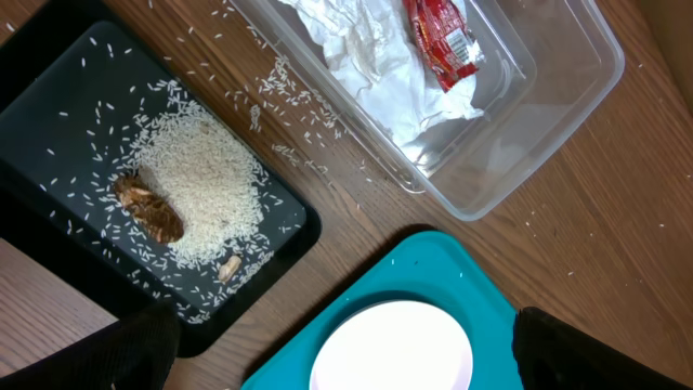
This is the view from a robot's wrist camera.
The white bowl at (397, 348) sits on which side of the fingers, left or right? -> right
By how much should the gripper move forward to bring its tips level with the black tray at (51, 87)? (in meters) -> 0.220 meters
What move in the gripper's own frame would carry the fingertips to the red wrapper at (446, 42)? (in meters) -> right: 0.087 meters, up: 0.058 meters, forward: 0.272 meters
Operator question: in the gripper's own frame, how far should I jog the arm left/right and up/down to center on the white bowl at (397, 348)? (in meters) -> right: 0.055 meters, down: 0.253 meters
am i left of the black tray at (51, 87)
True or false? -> false
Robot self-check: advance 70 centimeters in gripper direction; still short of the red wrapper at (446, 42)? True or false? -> false
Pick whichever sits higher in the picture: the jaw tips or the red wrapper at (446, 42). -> the red wrapper at (446, 42)
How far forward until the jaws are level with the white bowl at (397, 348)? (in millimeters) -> 208 millimeters
